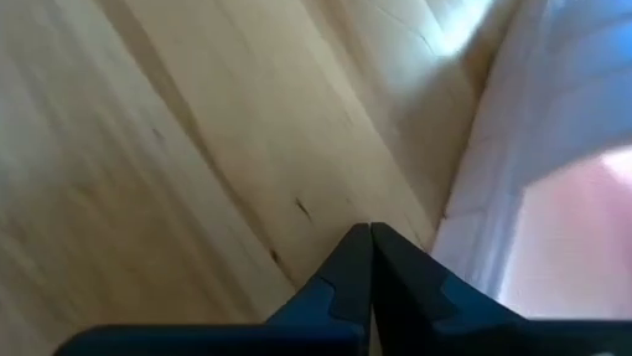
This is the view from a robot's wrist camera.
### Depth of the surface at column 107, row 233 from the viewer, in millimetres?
86

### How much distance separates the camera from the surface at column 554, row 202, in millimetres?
142

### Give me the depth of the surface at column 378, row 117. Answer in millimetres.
119

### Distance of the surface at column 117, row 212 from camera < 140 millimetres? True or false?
true

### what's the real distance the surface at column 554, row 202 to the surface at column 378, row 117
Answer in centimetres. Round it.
8

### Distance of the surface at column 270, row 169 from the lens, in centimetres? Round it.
10

